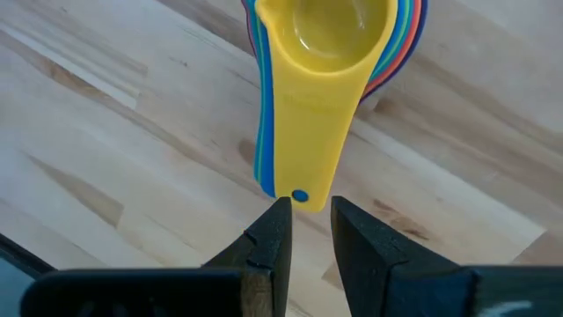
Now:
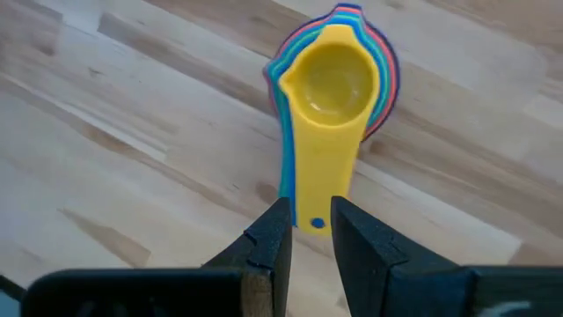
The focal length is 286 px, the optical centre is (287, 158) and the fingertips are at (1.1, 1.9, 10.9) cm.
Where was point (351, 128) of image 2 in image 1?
[350, 77]
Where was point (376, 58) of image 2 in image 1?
out of view
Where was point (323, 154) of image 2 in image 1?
[310, 112]
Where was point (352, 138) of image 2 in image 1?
[350, 93]
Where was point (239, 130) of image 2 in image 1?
[216, 73]
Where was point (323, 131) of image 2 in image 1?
[312, 80]
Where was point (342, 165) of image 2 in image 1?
[335, 131]
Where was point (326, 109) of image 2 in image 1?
[319, 48]
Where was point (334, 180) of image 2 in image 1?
[324, 148]
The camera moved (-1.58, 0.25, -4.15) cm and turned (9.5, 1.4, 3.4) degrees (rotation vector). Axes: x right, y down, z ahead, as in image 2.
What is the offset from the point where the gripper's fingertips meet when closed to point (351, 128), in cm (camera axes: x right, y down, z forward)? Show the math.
Match in image 1: (350, 77)
Lens distortion: small
Without the rotation = (350, 77) rotated by (-9.5, -1.4, -3.4) degrees = (337, 123)
Parallax in x = 337 - 351 = -14 px
Pixels from centre = 337 - 287 = 50 px
Depth = (focal length * move right - pixels from centre * move ahead) / parallax = (286 * (-1.58) - 50 * (-4.15)) / (-14) = (-451.88 - (-207.5)) / (-14) = -244.38 / (-14) = 17.5 cm
Right of the camera = (x - centre x) * depth / focal length = (351 - 287) * 17.5 / 286 = 3.9 cm
Down from the camera = (y - centre y) * depth / focal length = (128 - 158) * 17.5 / 286 = -1.8 cm
Offset = (right, down, depth) - fingertips = (3.9, -1.8, 17.5) - (1.1, 1.9, 10.9) = (2.8, -3.7, 6.6) cm
Would the fingertips close on that exact spot? no
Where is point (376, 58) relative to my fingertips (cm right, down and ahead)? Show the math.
Match in image 1: out of view, so can't triangulate
Depth by eye: about 16.9 cm
Right of the camera = (x - centre x) * depth / focal length = (376 - 287) * 16.9 / 286 = 5.3 cm
Down from the camera = (y - centre y) * depth / focal length = (58 - 158) * 16.9 / 286 = -5.9 cm
Offset = (right, down, depth) - fingertips = (5.3, -5.9, 16.9) - (1.1, 1.9, 10.9) = (4.2, -7.8, 6.0) cm
Would the fingertips close on that exact spot? no
